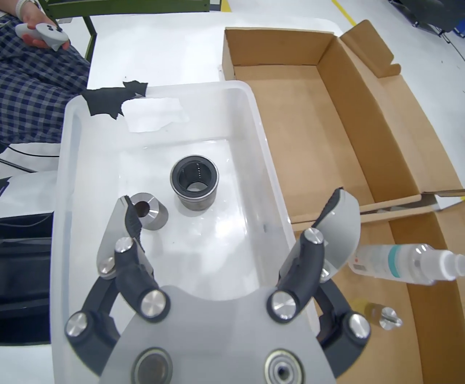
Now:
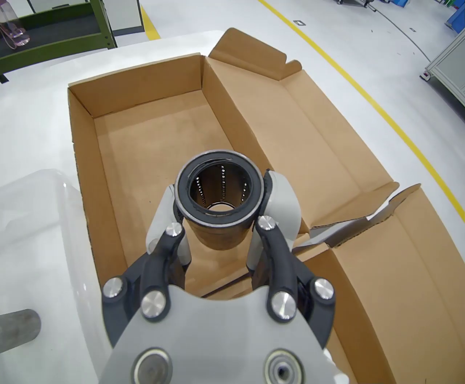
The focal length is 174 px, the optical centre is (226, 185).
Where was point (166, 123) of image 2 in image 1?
[286, 86]
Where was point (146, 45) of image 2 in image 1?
[267, 17]
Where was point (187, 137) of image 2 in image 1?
[303, 102]
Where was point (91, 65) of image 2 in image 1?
[220, 21]
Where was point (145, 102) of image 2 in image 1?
[269, 64]
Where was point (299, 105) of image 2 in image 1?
[394, 104]
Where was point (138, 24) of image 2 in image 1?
[218, 1]
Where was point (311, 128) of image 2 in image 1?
[404, 126]
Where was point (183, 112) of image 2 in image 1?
[300, 80]
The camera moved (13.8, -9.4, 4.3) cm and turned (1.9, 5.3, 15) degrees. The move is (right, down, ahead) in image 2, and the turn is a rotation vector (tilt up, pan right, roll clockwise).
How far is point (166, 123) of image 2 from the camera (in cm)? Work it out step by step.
In image 1: (286, 86)
Lens distortion: small
Without the rotation = (286, 86) rotated by (-1.9, -5.3, -15) degrees = (242, 86)
Shift in x = 242 - 166 = 76 px
Pixels from centre = 242 - 226 = 16 px
Depth = (focal length · move right - pixels from centre · move ahead) / shift = (174 · 13.8 - 16 · 4.3) / 76 = (2401.2 - 68.8) / 76 = 2332.4 / 76 = 30.7 cm
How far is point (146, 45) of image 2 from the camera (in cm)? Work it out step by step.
In image 1: (267, 17)
Lens distortion: too large to triangulate
Estimated depth ≈ 38.0 cm
